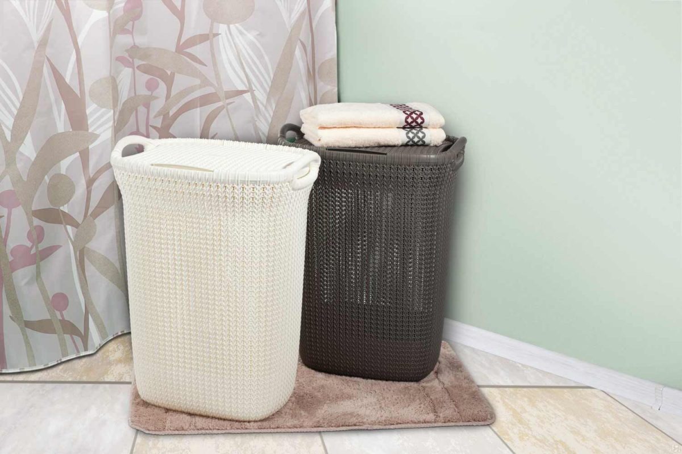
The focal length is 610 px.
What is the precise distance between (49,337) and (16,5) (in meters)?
0.68

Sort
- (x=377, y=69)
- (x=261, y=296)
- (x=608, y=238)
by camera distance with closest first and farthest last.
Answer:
1. (x=261, y=296)
2. (x=608, y=238)
3. (x=377, y=69)

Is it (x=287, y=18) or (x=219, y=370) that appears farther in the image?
(x=287, y=18)

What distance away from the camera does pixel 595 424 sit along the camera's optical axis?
3.99 ft

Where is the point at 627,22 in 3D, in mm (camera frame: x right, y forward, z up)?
(560, 1189, 400)

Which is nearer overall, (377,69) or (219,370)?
(219,370)

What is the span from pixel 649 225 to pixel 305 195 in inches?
27.7

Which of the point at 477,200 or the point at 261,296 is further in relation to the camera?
the point at 477,200

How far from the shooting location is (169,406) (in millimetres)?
1173

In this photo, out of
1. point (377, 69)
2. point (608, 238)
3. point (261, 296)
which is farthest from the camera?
point (377, 69)

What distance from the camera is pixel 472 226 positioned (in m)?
1.46

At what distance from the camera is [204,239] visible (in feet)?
3.43

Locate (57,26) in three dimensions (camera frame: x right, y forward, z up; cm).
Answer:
(-55, 118, 39)

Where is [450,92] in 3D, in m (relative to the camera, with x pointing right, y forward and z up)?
(0.26, 1.43, 0.32)

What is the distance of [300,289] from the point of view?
119 centimetres

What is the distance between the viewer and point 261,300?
1.09 metres

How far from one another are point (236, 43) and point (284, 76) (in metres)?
0.15

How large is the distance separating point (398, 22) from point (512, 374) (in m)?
0.88

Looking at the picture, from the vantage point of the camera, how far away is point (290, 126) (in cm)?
143

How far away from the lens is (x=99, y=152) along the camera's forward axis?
1283 millimetres

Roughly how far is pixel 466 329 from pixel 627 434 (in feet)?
1.46

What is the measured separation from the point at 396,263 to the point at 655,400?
622mm

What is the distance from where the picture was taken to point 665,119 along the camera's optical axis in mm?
1184
